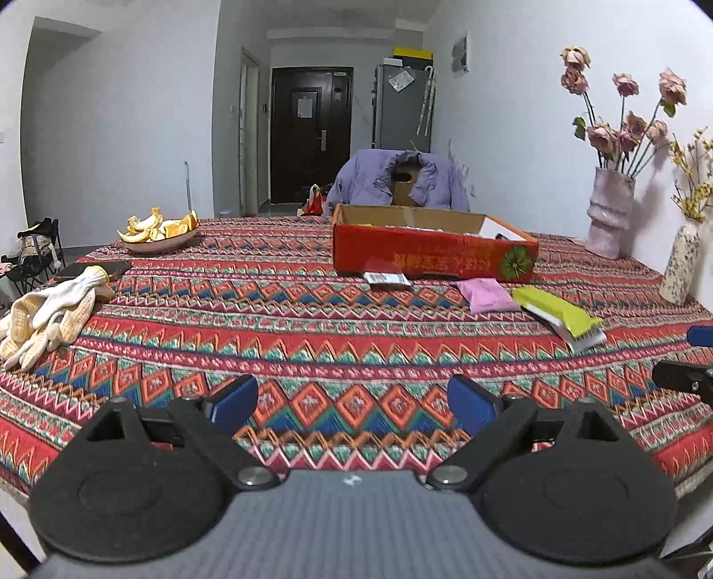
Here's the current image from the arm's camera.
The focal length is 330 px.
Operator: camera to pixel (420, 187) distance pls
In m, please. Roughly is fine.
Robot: roughly 1.3 metres
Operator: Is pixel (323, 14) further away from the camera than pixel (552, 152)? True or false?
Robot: true
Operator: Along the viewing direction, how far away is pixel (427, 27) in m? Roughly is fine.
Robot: roughly 2.7 metres
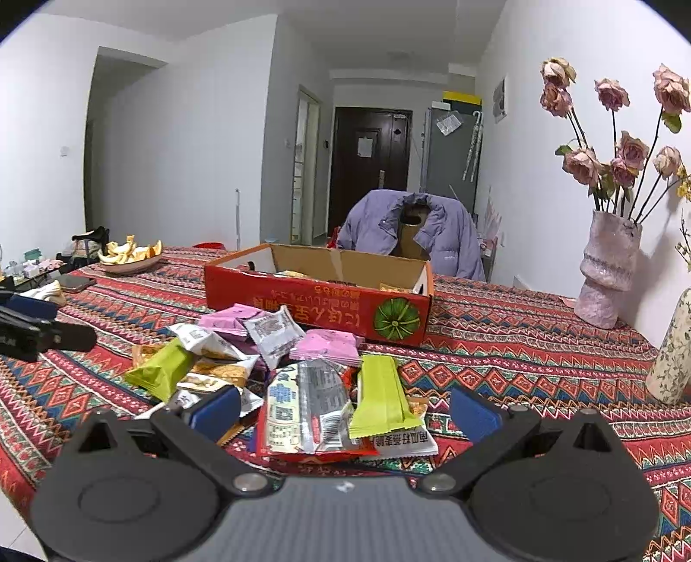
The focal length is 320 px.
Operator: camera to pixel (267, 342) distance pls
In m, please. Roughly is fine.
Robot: roughly 0.4 metres
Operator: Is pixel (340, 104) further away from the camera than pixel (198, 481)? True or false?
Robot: true
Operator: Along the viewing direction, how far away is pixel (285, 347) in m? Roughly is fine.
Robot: roughly 0.4 metres
